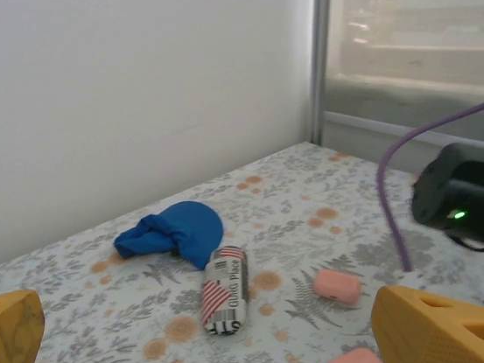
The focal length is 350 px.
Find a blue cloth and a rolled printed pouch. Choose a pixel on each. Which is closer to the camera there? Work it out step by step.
Blue cloth: pixel (173, 230), depth ≈ 56.8 cm
Rolled printed pouch: pixel (225, 291), depth ≈ 46.0 cm
Depths: 46.0 < 56.8
Closer to the camera: rolled printed pouch
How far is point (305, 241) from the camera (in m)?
0.586
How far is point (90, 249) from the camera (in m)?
0.626
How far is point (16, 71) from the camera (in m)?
0.567
